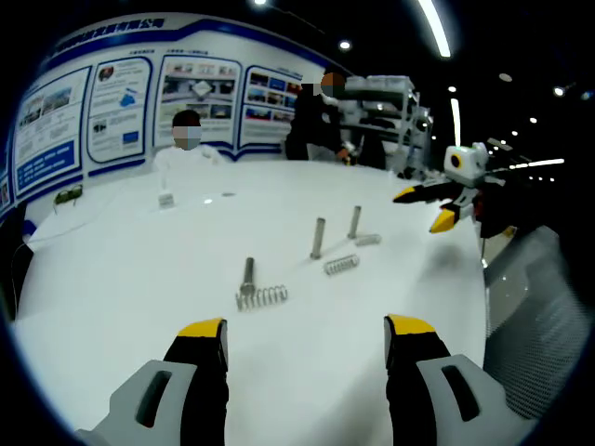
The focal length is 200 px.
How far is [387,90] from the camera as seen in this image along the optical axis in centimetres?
187.4

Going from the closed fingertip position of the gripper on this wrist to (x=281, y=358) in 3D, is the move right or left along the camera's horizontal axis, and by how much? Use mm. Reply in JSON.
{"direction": "left", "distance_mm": 20}

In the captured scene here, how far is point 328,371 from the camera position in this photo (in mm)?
126

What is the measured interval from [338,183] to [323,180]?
0.062 m

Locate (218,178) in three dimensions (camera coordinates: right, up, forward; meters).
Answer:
(-0.301, 0.176, 0.647)

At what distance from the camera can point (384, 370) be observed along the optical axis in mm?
125

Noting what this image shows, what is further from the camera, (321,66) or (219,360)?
(321,66)

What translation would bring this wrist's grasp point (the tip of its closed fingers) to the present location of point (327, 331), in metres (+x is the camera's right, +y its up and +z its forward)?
(0.020, -0.038, 0.049)

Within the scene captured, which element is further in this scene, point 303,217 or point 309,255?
point 303,217

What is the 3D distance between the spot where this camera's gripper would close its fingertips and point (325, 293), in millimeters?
102

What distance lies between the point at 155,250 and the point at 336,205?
41.5cm

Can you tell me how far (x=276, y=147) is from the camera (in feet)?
8.175

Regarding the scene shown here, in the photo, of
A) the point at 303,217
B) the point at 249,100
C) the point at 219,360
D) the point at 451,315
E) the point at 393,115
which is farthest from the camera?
the point at 393,115

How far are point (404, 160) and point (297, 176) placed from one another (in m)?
2.214

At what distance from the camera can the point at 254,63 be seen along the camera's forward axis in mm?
1693

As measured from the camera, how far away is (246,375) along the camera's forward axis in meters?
0.114

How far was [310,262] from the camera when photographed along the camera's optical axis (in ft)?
0.867

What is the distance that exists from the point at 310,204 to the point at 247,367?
0.402 meters

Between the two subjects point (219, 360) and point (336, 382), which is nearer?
point (219, 360)

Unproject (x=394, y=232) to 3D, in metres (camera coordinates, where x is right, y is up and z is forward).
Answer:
(0.196, -0.010, 0.388)

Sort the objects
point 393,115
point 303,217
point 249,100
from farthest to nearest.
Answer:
point 393,115
point 249,100
point 303,217

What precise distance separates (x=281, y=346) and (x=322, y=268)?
5.03 inches

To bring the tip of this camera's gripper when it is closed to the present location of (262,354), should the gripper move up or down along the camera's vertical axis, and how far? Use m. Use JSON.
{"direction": "down", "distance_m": 0.045}

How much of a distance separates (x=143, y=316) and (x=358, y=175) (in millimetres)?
1151

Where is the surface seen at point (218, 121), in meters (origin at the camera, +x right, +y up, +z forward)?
(-0.913, 1.172, 1.802)

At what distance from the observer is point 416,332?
3.01 inches

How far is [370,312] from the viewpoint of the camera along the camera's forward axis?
0.619 feet
